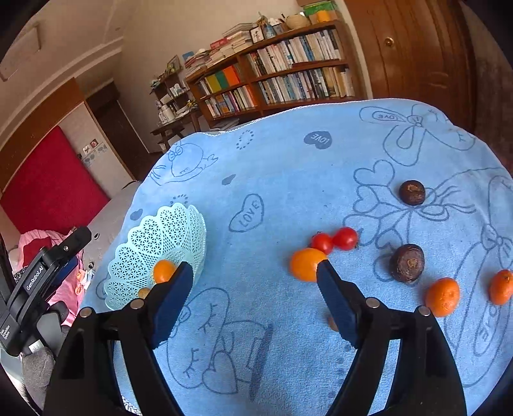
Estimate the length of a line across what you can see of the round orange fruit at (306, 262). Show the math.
True size ~ 3.6 cm
Endpoints: (298, 279), (314, 248)
Apparent size = sqrt((314 - 298)**2 + (279 - 248)**2) = 35 px
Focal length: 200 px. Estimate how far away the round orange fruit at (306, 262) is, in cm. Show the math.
Depth = focal length * true size / apparent size = 200 * 3.6 / 35 = 20.6 cm
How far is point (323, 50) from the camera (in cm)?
86.1
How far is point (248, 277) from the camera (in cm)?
23.8
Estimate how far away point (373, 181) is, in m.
0.260
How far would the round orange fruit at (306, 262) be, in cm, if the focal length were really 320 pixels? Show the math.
Depth = focal length * true size / apparent size = 320 * 3.6 / 35 = 32.9 cm
